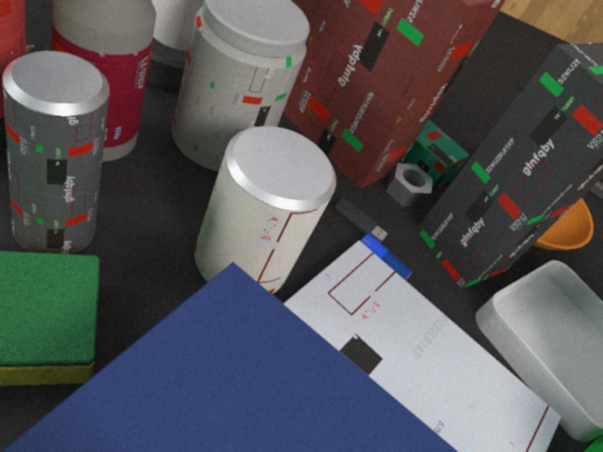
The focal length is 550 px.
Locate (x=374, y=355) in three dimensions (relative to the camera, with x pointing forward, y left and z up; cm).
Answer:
(39.9, -5.3, -9.3)

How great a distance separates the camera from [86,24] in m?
0.358

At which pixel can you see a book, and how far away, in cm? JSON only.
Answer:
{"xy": [422, 357], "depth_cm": 41.2}

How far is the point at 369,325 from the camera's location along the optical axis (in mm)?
415

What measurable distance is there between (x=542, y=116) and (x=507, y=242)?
0.104 metres

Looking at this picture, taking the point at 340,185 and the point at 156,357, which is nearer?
the point at 156,357

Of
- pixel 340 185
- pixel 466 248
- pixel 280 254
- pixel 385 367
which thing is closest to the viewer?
pixel 280 254

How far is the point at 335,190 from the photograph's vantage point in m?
0.522

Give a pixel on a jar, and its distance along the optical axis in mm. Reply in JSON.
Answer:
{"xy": [236, 73], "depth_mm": 406}

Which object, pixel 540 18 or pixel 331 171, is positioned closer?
pixel 331 171

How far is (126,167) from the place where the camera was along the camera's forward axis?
1.489 feet

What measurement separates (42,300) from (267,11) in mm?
257

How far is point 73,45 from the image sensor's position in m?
0.371

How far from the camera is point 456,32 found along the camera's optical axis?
0.415 m

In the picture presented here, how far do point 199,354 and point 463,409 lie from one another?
21.6 centimetres

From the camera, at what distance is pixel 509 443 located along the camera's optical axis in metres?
0.389

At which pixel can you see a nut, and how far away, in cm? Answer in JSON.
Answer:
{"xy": [405, 190], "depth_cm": 53.0}

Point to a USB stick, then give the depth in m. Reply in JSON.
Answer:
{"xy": [359, 219], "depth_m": 0.495}

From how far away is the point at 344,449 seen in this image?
0.877 feet

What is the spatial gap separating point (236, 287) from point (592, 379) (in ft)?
1.124

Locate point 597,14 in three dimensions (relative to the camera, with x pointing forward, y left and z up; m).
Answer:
(0.948, -0.507, 0.362)
